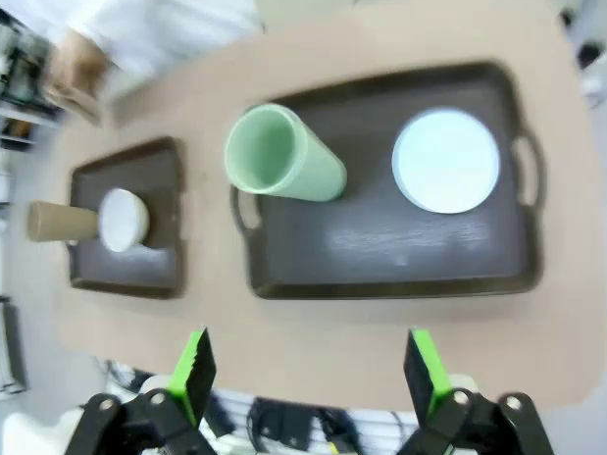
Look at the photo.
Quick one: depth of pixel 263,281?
The camera is 50.8 cm from pixel 263,281.
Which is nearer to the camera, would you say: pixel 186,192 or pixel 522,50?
Pixel 522,50 is nearer the lens.
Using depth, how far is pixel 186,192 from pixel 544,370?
Estimated: 61.0 cm.
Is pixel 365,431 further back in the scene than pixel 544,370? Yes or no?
Yes
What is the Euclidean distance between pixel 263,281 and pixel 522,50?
approx 49.5 cm
